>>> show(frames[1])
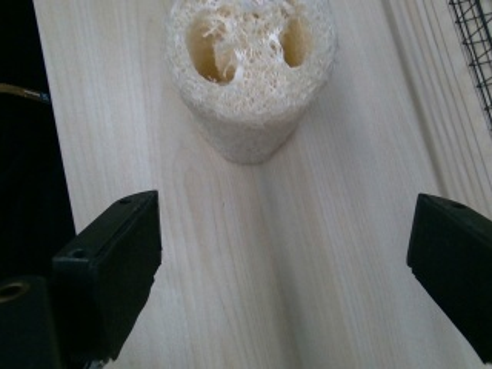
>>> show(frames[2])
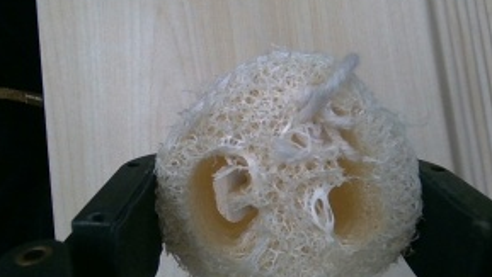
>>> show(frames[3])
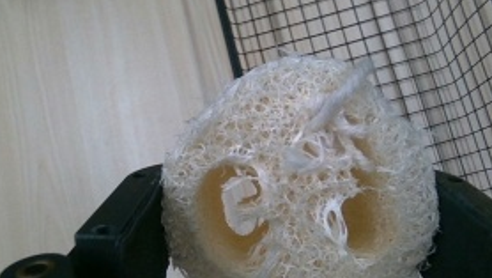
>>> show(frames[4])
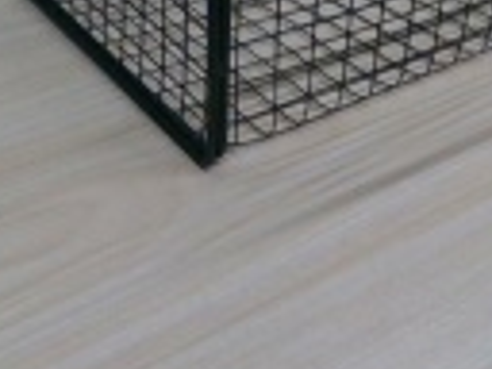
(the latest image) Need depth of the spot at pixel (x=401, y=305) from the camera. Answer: 8.7 inches
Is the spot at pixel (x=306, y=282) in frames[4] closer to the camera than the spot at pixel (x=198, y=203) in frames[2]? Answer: No
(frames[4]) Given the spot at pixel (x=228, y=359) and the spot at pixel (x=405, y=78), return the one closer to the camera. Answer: The spot at pixel (x=228, y=359)
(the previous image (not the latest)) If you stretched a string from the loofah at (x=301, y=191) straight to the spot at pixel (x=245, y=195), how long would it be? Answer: 0.4 inches
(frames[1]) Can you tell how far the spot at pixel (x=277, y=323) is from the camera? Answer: 7.1 inches
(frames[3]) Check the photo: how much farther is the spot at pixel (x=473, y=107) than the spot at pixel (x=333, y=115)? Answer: 7.9 inches
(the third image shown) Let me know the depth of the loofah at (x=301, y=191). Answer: 2.8 inches
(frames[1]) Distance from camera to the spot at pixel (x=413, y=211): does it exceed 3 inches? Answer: Yes
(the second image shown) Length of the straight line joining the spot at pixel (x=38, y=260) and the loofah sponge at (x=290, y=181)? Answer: 1.8 inches
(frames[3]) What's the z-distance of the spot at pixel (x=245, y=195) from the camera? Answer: 2.9 inches
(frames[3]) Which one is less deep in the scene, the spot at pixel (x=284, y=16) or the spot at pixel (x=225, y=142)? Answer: The spot at pixel (x=225, y=142)
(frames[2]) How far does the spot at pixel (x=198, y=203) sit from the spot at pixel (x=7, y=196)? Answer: 10.9 inches
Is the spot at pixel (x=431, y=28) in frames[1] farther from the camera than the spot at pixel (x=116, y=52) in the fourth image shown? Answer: No
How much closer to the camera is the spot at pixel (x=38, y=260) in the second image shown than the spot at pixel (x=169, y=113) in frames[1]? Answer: 5.4 inches
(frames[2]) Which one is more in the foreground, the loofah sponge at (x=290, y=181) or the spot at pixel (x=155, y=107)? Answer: The loofah sponge at (x=290, y=181)
